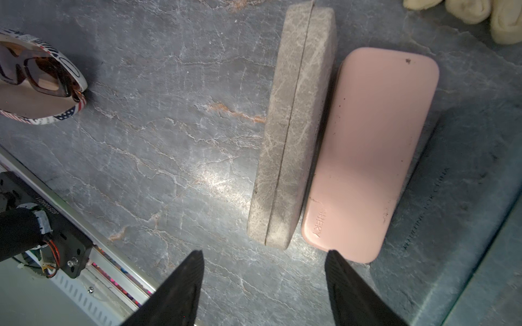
From the hand camera's perspective, the pink smooth case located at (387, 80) is offset from the gripper centerline by 3.0 inches up.
With the gripper as reference, the grey block located at (308, 36) sits to the right.
The off-center distance of the pink smooth case from the gripper centerline is 3.6 inches right.
The axial distance from the jaws to the pink smooth case is 3.3 inches.
In gripper coordinates, the vertical delta from the gripper's pointing axis to the grey block located at (308, 36) is 4.0 inches up.
